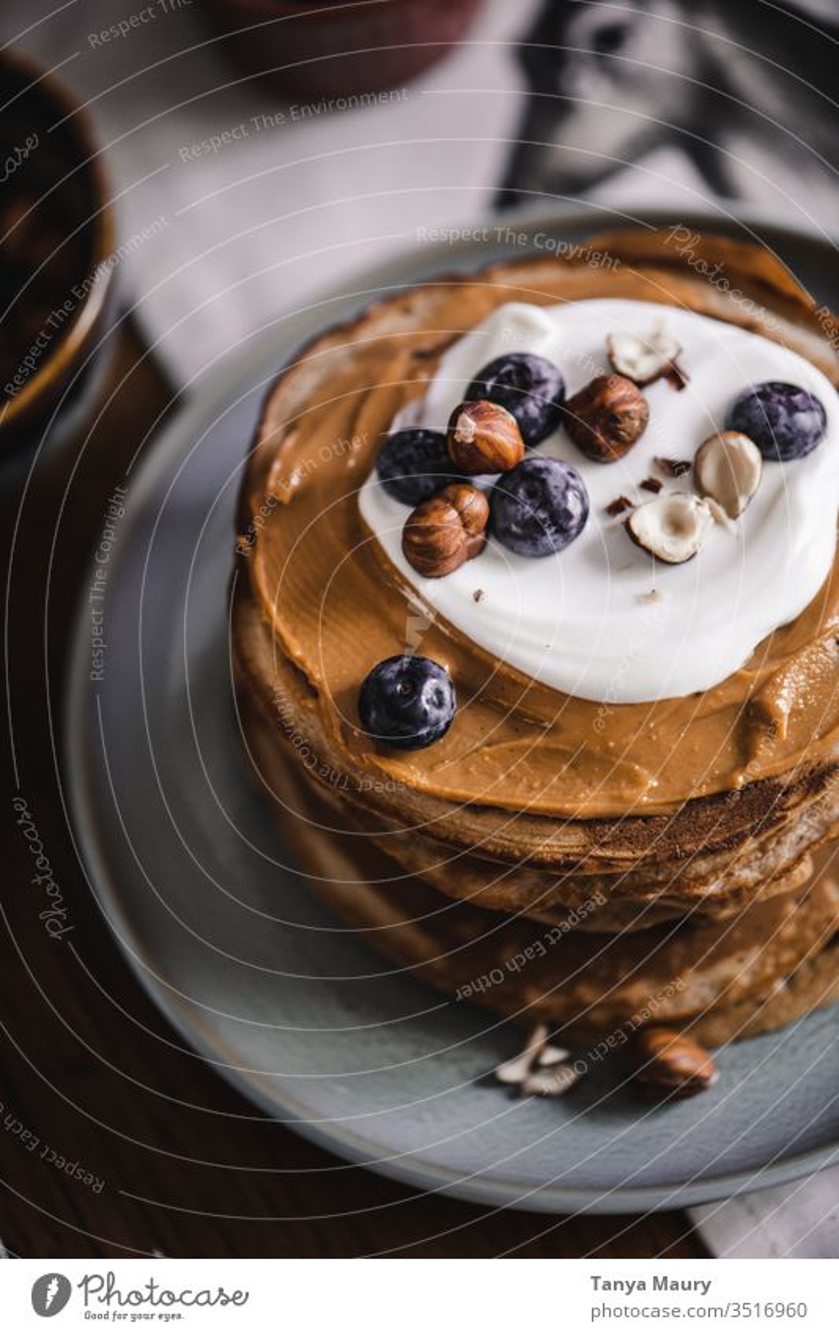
Assess if the spot at pixel (76, 1107) is at a larger distance from the camera than the blueberry at (539, 507).
1) Yes
2) No
=> 1
Report the depth value at the nut piece on plate at (446, 531).
1) 14 cm
2) 29 cm
=> 2
Tell me how far into the scene the spot at pixel (501, 545) sits, measured from the camera.
1) 45 cm
2) 68 cm
3) 30 cm
=> 3
What's the distance from my viewpoint to the spot at pixel (729, 472)?
1) 63 cm
2) 29 cm
3) 136 cm
=> 2
Is the spot at pixel (474, 715) out past 10 cm from the camera?
1) No
2) Yes
=> 2
how far the spot at pixel (474, 715) from the nut piece on plate at (446, 531)
1) 22 cm
2) 6 cm
3) 3 cm
4) 11 cm
=> 3
